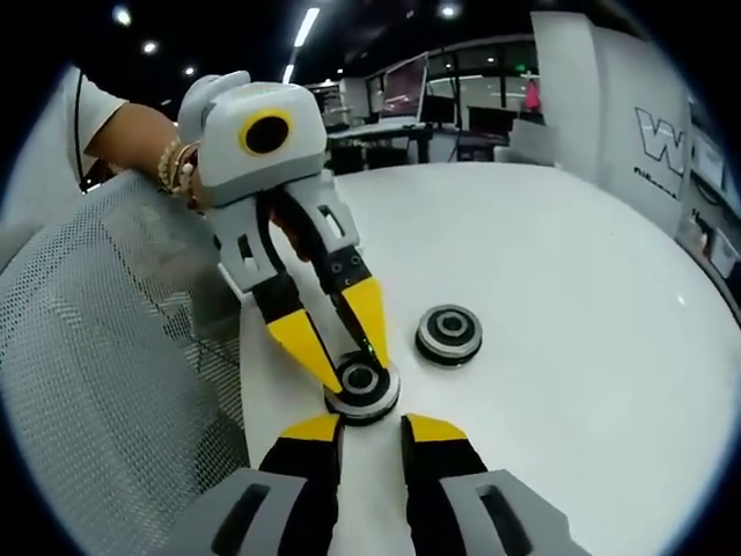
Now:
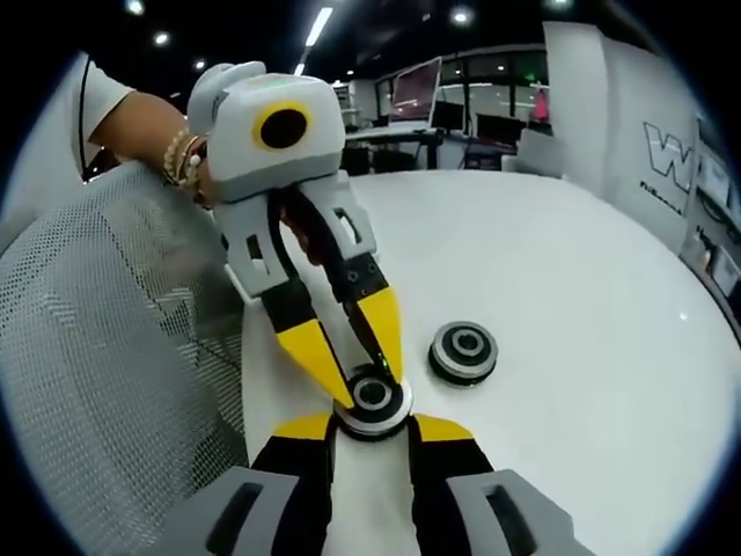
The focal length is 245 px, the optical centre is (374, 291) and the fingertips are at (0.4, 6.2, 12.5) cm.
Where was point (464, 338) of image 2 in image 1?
[449, 320]
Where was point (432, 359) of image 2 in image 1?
[418, 341]
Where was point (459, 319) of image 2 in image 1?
[443, 302]
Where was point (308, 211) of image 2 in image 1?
[295, 210]
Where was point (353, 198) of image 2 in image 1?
[337, 196]
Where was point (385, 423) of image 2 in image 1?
[372, 406]
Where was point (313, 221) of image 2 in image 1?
[300, 220]
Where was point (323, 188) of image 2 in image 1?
[308, 187]
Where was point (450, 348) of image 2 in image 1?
[435, 329]
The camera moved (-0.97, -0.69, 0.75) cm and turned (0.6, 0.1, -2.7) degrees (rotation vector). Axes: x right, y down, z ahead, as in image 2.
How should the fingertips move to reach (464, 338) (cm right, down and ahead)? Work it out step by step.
Same point in image 1: (449, 320)
Lens distortion: too large to triangulate
Depth ≈ 14.0 cm
Right of the camera ≈ 5.5 cm
Down from the camera ≈ 2.9 cm
Offset = (right, down, depth) - fingertips = (5.5, 2.9, 14.0) - (0.4, 6.2, 12.5) = (5.1, -3.3, 1.5) cm
Between the fingers? no
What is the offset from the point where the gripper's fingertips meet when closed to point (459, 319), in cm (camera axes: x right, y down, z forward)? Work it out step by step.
Same point in image 1: (443, 302)
Lens distortion: too large to triangulate
Depth ≈ 17.7 cm
Right of the camera ≈ 6.4 cm
Down from the camera ≈ 2.1 cm
Offset = (right, down, depth) - fingertips = (6.4, 2.1, 17.7) - (0.4, 6.2, 12.5) = (6.0, -4.1, 5.2) cm
Between the fingers? no
